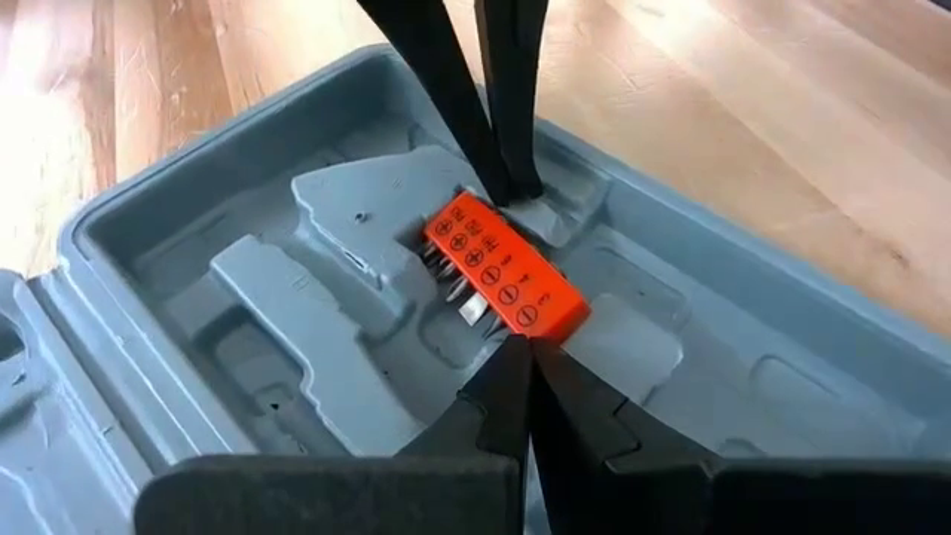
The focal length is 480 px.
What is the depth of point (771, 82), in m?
0.20
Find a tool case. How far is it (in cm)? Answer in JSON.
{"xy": [743, 388], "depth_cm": 12.1}
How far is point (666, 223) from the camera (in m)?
0.14
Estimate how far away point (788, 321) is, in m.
0.12
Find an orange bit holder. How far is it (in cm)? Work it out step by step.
Pixel: (504, 278)
Edge pixels: (443, 209), (569, 335)
Size in pixels = √((569 - 443)² + (335 - 209)²) = 178 px
Actual size ≈ 4.8 cm
Depth = focal length × actual size / size in pixels = 480 × 4.8 / 178 = 12.9 cm
